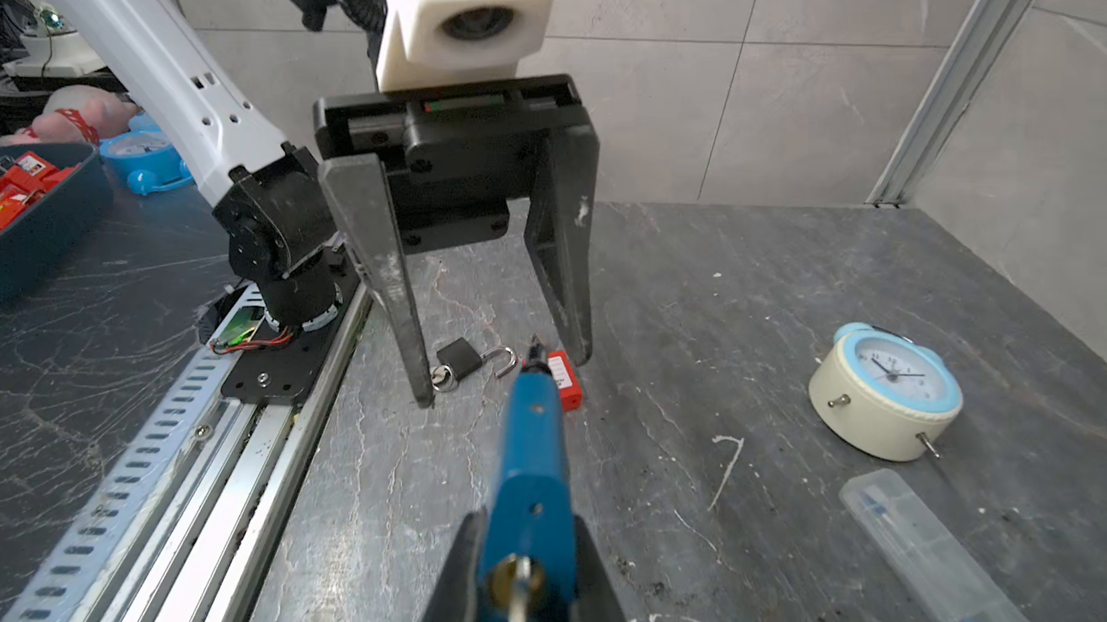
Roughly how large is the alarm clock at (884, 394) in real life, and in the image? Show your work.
Physical span: about 9.3 cm
Opposite edges: (859, 448), (911, 340)
Span in pixels = sqrt((911 - 859)^2 + (448 - 340)^2) = 120 px
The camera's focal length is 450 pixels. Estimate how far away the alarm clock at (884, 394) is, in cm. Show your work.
Distance from the camera = focal length * physical span / span in pixels = 450 * 9.3 / 120 = 34.9 cm
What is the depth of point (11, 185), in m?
0.51
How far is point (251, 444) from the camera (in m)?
0.35
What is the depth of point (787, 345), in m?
0.43
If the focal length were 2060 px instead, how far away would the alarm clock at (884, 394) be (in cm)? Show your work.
Distance from the camera = focal length * physical span / span in pixels = 2060 * 9.3 / 120 = 159.7 cm
